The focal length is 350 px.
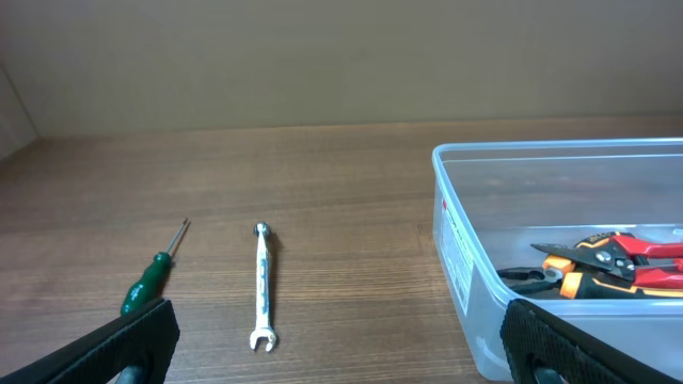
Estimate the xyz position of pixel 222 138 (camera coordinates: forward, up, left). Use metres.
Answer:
(0.581, 0.092, 0.202)

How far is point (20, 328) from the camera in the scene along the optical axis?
0.930ft

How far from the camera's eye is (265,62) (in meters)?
0.557

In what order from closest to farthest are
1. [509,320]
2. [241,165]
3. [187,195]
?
1. [509,320]
2. [187,195]
3. [241,165]

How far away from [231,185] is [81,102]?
35.6 centimetres

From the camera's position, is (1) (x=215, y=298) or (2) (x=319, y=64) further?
(2) (x=319, y=64)

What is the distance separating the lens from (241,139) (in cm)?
57.5

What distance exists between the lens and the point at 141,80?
0.569 m

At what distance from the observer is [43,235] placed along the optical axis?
383 millimetres

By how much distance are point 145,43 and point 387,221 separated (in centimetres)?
47.2

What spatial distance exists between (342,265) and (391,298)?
59mm

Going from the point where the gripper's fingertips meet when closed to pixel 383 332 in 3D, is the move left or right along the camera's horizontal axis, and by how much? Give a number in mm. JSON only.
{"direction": "right", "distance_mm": 33}

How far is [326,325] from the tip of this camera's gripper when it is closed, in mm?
197

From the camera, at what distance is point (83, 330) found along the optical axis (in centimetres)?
28.0

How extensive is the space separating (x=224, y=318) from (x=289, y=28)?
1.422 feet

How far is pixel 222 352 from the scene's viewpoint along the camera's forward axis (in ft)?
0.857

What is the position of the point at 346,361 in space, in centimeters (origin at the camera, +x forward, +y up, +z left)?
(25.3, -12.3, -0.2)

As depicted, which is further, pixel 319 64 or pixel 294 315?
pixel 319 64

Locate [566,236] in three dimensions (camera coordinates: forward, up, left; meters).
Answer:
(0.354, -0.045, -0.230)

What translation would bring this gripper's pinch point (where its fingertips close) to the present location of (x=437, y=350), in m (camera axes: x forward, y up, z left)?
(0.163, -0.084, -0.071)

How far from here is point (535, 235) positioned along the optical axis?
357mm

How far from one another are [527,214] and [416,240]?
4.59 inches

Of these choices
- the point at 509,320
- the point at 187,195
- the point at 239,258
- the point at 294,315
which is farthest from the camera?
the point at 187,195

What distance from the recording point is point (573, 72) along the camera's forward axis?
1.875 ft

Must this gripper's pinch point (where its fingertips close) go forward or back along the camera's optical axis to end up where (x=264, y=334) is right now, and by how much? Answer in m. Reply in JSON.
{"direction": "forward", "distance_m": 0.173}

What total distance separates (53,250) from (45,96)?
1.204ft

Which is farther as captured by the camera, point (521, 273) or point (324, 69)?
point (324, 69)
